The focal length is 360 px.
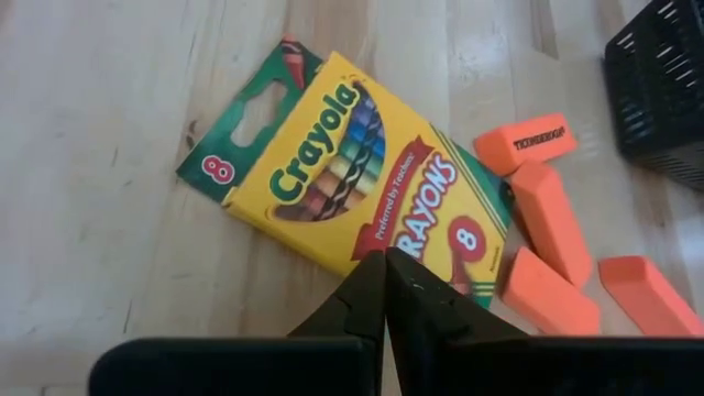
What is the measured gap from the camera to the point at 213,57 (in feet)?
0.390

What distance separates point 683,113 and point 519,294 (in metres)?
0.143

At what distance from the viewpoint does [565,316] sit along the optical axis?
14.2cm

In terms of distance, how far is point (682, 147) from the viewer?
190mm

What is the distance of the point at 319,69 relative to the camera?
0.127 meters

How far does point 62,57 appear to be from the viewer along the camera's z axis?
99mm

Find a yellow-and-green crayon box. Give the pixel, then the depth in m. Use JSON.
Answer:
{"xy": [352, 175], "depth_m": 0.118}

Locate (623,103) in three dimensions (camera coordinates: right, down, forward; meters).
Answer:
(0.165, -0.060, 0.216)

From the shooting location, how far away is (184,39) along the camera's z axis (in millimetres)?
116

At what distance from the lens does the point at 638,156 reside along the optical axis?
21.0cm

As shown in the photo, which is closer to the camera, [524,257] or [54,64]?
[54,64]

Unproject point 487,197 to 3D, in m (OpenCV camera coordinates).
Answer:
(0.053, -0.002, 0.142)

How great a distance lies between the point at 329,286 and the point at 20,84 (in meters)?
0.102

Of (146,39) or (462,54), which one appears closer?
(146,39)

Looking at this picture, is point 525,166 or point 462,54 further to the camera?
point 462,54

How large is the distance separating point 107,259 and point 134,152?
30 mm

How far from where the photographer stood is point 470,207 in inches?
5.34
